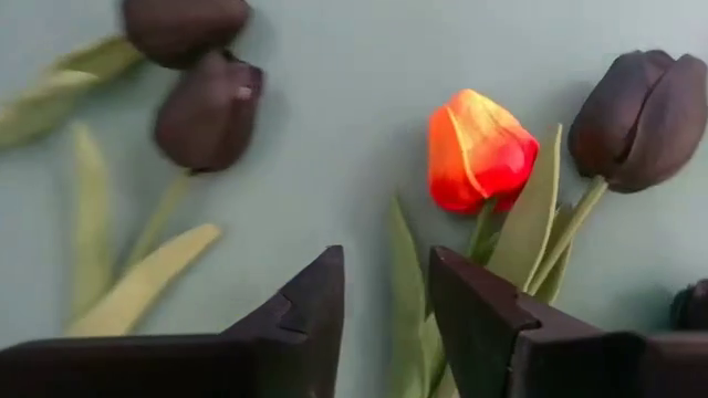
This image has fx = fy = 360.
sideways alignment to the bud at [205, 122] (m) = left by 0.064
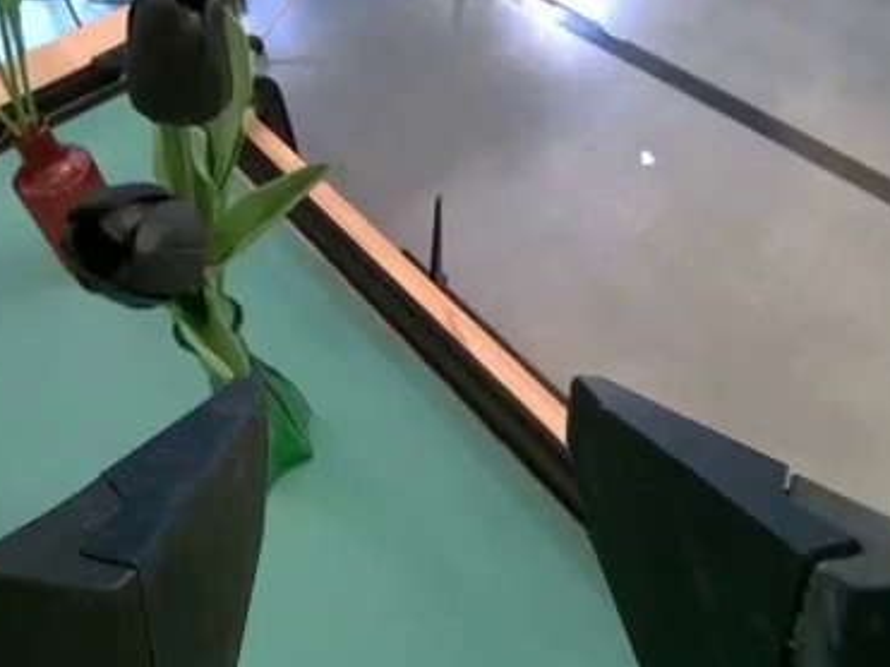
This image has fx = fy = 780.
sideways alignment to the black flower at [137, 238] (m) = left by 0.064
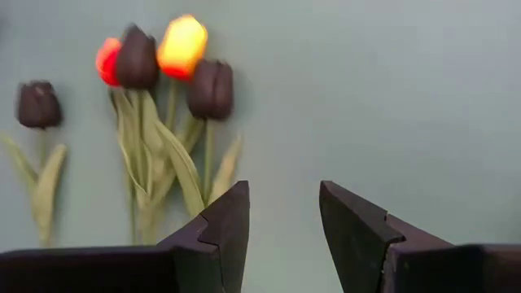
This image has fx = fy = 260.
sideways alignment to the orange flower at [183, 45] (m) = left by 0.070
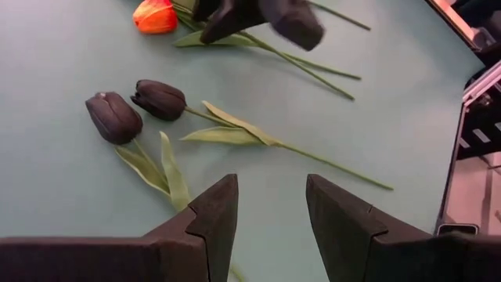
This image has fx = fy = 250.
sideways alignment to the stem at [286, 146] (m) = right by 0.027
